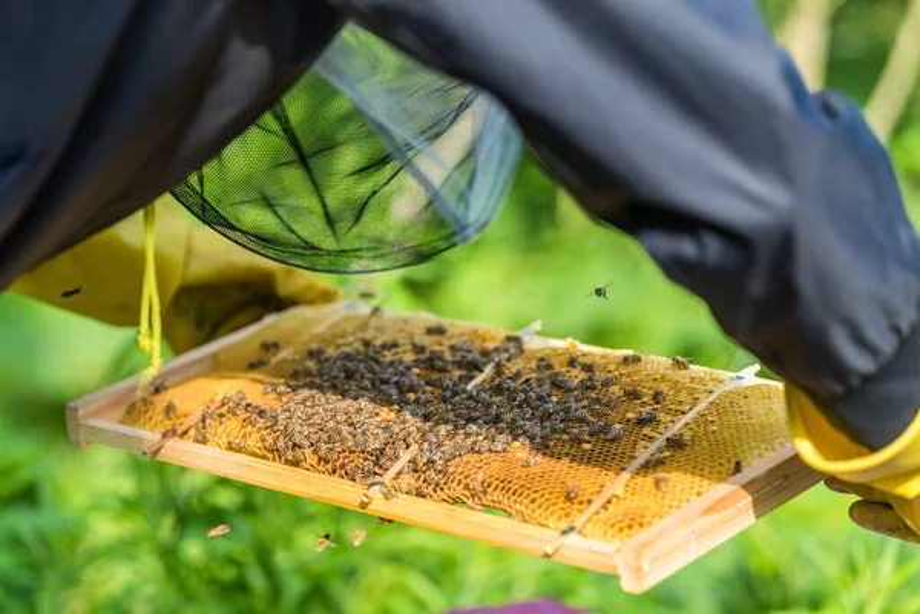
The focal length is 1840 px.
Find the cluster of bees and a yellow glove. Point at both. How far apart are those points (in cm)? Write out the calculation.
Cluster of bees: pixel (434, 409), depth ≈ 118.6 cm
Yellow glove: pixel (183, 280), depth ≈ 138.6 cm
Difference in the image plane ≈ 21.1 cm
Depth difference = 138.6 - 118.6 = 20.0 cm
Total distance = √(difference in the image plane² + depth difference²) = √(21.1² + 20.0²) = 29.1 cm
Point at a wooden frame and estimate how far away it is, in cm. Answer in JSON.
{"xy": [442, 516], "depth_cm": 106.3}
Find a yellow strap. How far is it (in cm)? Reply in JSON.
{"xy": [151, 300], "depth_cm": 125.8}
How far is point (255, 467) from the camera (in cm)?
114.3
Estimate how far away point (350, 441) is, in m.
1.14
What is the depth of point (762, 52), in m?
0.86
